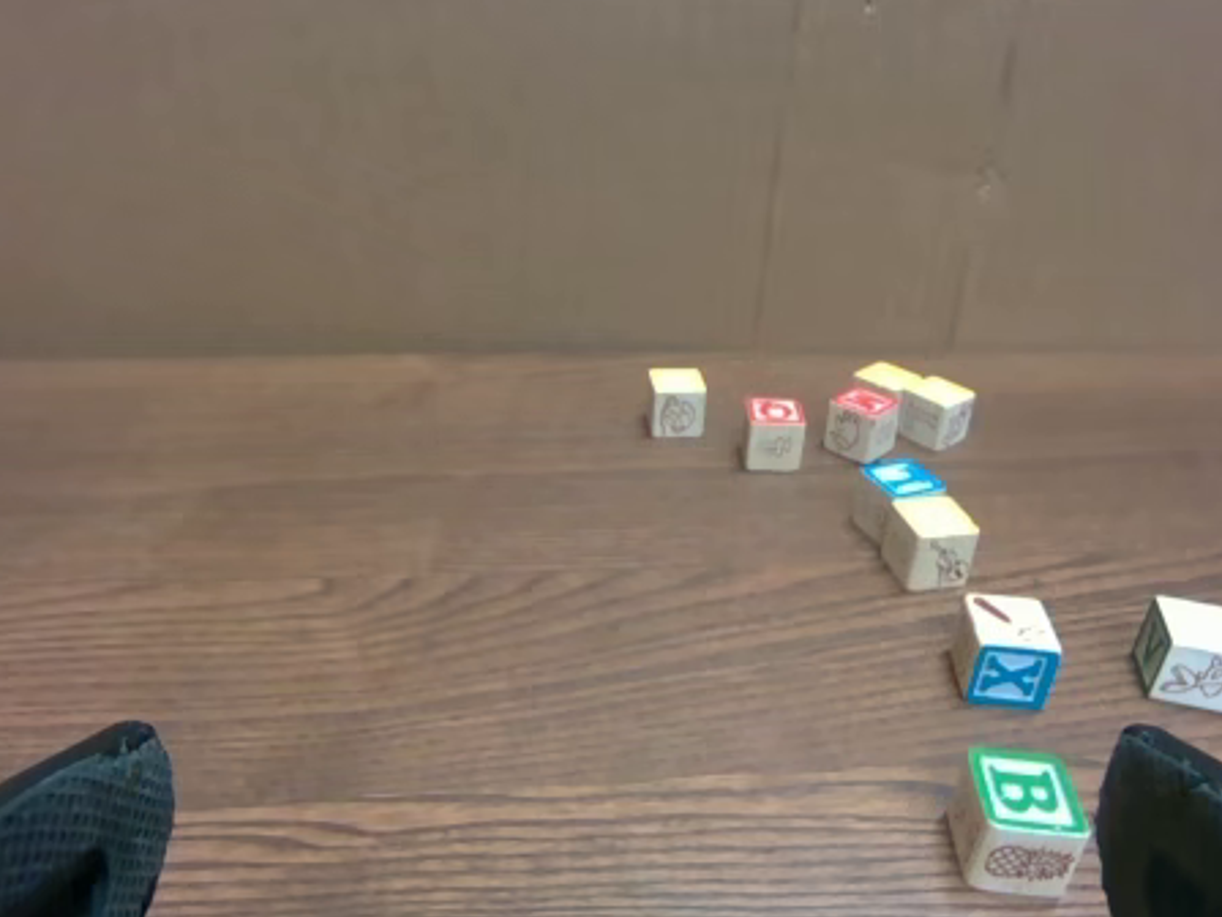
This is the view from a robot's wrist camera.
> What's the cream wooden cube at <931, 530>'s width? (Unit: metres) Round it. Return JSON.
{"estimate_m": 0.04}
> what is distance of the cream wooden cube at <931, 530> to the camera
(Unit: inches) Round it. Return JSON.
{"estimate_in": 15}
